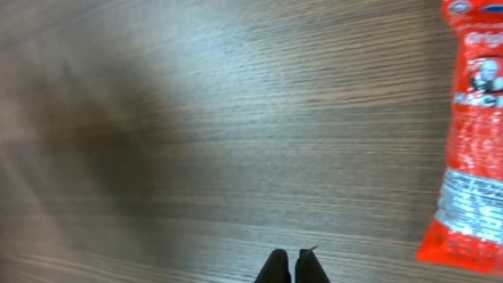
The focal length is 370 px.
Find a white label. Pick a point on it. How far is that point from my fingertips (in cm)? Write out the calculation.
Where the fingertips would meet: pixel (291, 266), depth ≈ 9.5 cm
White label: pixel (486, 205), depth ≈ 17.0 cm
Forward = object depth - fingertip depth = 17.0 - 9.5 = 7.5 cm
Right of the fingertips ≈ 9.0 cm
Down from the fingertips ≈ 0.0 cm
Distance = √(forward² + right² + down²) = √(7.5² + 9.0² + 0.0²) = 11.7 cm
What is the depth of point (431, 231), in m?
0.196
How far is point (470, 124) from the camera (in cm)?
17.1
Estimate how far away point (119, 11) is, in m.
0.311
